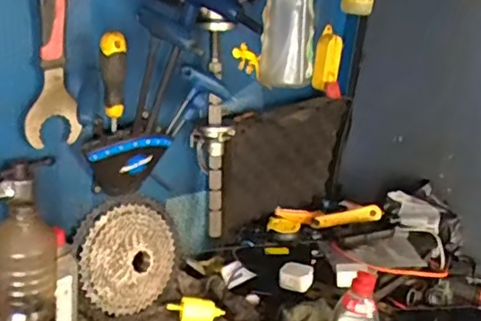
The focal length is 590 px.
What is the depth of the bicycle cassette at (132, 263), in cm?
88.9
